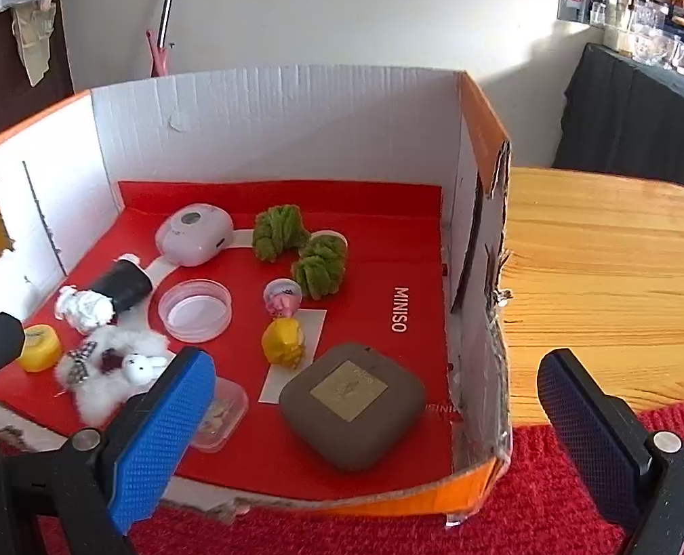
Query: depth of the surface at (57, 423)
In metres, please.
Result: 0.166 m.
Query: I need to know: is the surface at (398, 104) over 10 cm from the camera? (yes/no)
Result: Yes.
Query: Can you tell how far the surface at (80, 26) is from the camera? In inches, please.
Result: 38.6 in.
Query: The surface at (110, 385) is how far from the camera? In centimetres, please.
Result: 17.0 cm.
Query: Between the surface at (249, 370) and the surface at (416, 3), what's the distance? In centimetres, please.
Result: 103.4 cm.
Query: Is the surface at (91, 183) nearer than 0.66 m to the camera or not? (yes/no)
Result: Yes.
